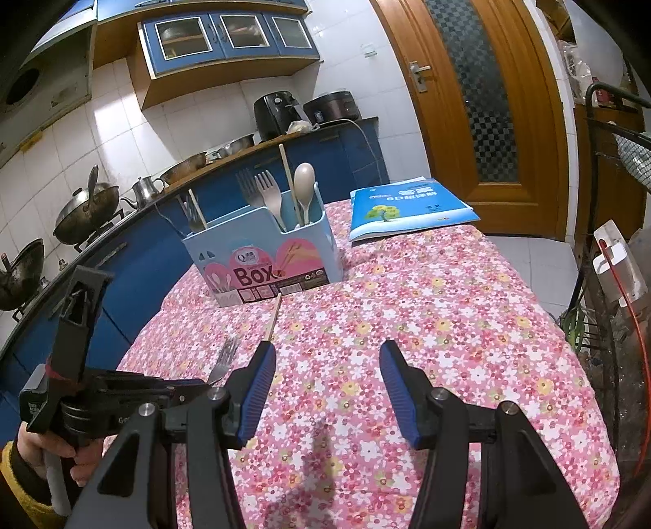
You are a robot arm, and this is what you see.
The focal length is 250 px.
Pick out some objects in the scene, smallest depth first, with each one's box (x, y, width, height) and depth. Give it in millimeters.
- metal fork: [207, 336, 33, 49]; 242 mm
- blue utensil box: [183, 183, 160, 124]; 280 mm
- beige spoon: [294, 163, 21, 62]; 286 mm
- metal fork: [255, 171, 33, 61]; 296 mm
- blue book: [350, 177, 129, 65]; 399 mm
- metal pan: [156, 152, 50, 33]; 781 mm
- metal kettle: [120, 176, 42, 34]; 831 mm
- metal pan: [216, 134, 39, 25]; 1006 mm
- black air fryer: [253, 91, 48, 51]; 1014 mm

